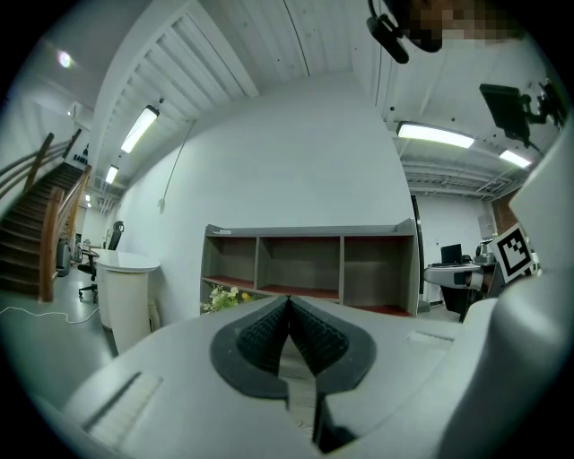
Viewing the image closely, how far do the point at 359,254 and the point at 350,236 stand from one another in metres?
0.142

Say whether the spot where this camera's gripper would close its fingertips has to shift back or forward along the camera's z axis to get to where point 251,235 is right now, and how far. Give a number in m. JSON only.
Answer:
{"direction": "forward", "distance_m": 0.413}

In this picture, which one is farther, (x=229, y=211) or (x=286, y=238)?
(x=229, y=211)

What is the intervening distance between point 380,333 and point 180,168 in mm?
1724

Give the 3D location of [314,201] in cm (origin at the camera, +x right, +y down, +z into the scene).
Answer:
(12.8, -13.0, 61.3)

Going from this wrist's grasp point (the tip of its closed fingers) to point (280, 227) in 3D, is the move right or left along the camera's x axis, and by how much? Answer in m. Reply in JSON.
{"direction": "left", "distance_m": 0.039}

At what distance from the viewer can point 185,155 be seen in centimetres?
116.9

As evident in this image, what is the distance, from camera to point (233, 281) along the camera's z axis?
1.845 ft

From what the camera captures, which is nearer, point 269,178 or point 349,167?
point 349,167

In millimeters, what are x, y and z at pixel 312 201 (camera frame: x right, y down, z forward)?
(120, -130, 615)

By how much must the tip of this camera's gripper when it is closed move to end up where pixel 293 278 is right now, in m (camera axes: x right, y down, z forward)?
(0.022, 0.161, 0.455)

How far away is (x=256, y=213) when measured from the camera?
0.697m

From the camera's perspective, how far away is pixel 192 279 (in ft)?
2.477

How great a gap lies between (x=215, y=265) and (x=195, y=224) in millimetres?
393

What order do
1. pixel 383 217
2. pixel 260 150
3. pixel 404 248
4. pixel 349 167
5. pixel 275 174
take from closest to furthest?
pixel 404 248 < pixel 383 217 < pixel 349 167 < pixel 275 174 < pixel 260 150

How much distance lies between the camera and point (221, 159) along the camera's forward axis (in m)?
0.912

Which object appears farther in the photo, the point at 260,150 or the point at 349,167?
the point at 260,150

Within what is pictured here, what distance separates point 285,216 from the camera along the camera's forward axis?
2.105ft

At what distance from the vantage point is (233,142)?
92.2cm

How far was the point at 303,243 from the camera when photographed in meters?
0.584

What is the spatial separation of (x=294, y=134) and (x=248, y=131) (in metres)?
0.409

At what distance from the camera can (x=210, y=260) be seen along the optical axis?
623 millimetres

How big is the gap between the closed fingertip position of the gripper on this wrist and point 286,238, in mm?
397

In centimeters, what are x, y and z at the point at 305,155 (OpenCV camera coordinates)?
(10.2, -40.5, 68.5)

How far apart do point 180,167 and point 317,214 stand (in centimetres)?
148.5

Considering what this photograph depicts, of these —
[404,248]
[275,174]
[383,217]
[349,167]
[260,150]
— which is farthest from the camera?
[260,150]

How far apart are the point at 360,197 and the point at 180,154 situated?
1856mm
